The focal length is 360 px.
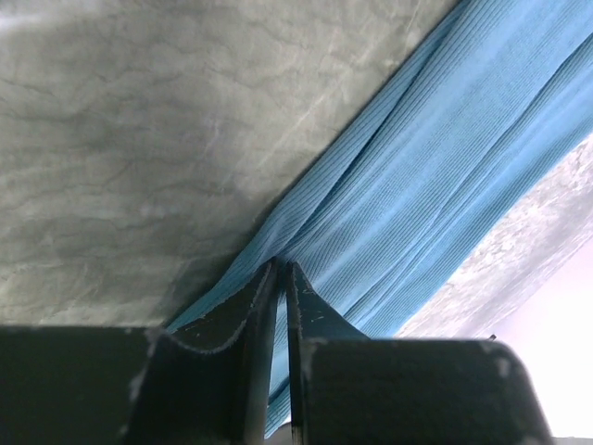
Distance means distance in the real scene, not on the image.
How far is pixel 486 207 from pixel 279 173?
0.539ft

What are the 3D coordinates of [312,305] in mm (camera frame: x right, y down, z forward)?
(5, 21, 96)

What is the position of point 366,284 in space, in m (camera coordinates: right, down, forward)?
(0.040, 0.033, 0.202)

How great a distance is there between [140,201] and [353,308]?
0.508 feet

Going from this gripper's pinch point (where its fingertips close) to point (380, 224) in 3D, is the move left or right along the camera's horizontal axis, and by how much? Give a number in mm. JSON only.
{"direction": "right", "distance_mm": 46}

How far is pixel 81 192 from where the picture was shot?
3.57 inches

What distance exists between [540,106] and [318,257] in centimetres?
13.9

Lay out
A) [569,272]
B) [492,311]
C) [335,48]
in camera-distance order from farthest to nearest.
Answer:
[569,272], [492,311], [335,48]

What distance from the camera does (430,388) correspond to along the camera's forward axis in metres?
0.031

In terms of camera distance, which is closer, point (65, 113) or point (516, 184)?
point (65, 113)

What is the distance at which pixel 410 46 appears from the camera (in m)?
0.117

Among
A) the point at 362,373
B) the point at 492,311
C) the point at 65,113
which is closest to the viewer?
the point at 362,373

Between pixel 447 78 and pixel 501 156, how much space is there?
0.084 metres

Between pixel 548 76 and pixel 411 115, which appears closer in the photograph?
pixel 411 115

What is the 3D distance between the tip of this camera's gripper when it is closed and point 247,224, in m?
0.028

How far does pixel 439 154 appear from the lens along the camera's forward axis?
16.3 cm

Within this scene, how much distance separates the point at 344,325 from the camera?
0.082 metres

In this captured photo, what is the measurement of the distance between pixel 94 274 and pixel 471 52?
0.481 ft

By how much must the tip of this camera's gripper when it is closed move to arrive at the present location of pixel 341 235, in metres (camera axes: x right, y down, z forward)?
(0.026, -0.013, 0.009)

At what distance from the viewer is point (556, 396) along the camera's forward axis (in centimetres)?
61.2

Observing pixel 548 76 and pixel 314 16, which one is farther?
pixel 548 76

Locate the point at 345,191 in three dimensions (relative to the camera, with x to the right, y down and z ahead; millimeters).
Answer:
(20, -13, 142)

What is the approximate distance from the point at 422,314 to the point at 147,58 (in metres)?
0.307

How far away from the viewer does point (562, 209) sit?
1.155ft

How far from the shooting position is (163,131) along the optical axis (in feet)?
0.302

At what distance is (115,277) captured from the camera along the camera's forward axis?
0.372ft

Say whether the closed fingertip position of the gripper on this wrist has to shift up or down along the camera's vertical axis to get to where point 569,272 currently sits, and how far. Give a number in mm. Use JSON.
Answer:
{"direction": "down", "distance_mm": 61}
